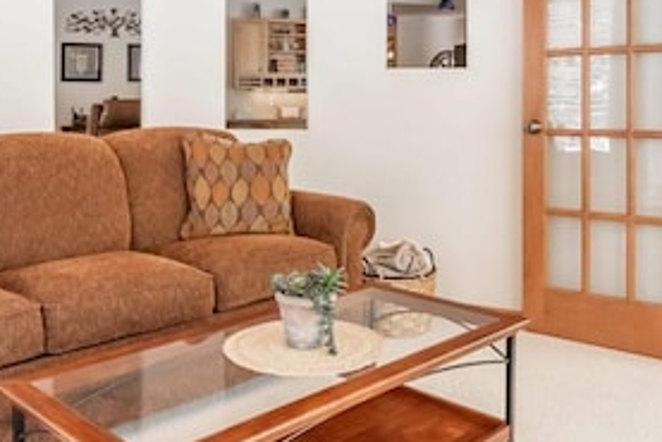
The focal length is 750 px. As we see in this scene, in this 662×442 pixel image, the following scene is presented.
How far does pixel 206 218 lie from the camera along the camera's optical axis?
124 inches

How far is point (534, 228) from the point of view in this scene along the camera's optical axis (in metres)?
3.50

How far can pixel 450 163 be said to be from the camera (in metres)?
3.79

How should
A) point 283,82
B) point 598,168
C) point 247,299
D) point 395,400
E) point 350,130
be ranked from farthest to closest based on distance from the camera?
point 283,82
point 350,130
point 598,168
point 247,299
point 395,400

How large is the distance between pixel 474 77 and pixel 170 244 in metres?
1.68

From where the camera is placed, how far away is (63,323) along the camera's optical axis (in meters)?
2.22

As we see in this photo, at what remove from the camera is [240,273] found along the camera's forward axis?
2.73 metres

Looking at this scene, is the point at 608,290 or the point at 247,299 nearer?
the point at 247,299

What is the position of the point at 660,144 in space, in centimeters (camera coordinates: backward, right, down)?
(-314, 140, -33)

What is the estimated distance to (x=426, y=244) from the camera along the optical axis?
3913 millimetres

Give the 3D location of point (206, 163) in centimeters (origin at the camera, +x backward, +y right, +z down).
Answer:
(-320, -53, -25)

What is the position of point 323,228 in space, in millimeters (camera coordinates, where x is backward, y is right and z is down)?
(-3195, -28, 23)

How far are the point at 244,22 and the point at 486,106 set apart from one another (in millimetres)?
3829

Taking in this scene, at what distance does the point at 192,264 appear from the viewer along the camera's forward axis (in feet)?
9.09

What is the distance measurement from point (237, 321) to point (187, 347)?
0.21m

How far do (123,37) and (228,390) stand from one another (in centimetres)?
636

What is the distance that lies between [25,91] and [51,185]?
0.75 m

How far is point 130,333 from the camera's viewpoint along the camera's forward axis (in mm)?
2388

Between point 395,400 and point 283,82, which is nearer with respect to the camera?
point 395,400

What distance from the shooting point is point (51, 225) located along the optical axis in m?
2.80

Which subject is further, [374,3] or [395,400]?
[374,3]

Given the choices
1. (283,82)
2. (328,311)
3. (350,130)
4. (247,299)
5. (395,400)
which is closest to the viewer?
(328,311)

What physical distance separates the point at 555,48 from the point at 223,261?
5.88 ft
